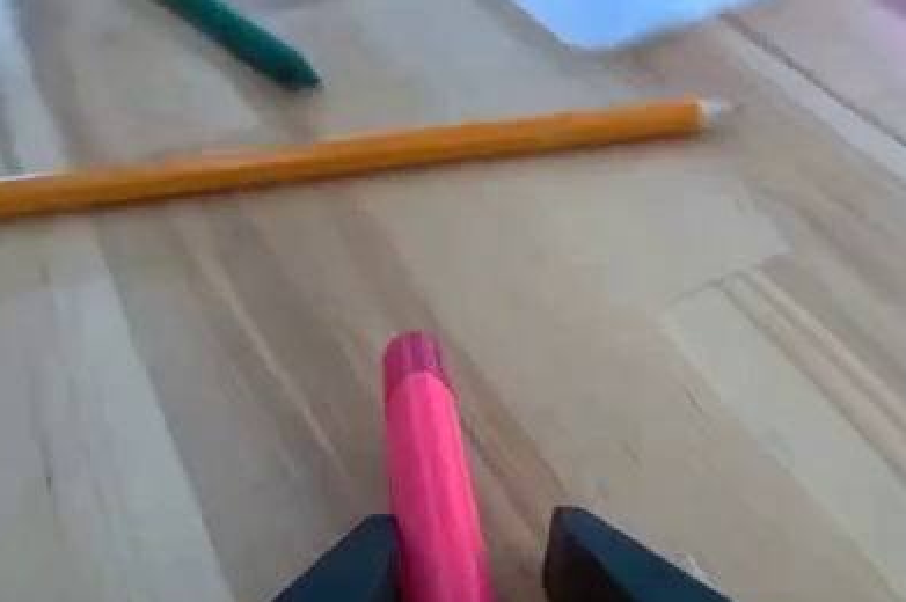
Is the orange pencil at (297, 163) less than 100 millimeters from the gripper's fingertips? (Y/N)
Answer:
Y
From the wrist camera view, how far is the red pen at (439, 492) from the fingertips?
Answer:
14 millimeters
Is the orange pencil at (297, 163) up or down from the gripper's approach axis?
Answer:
up
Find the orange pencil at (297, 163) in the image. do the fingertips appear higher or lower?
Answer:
lower
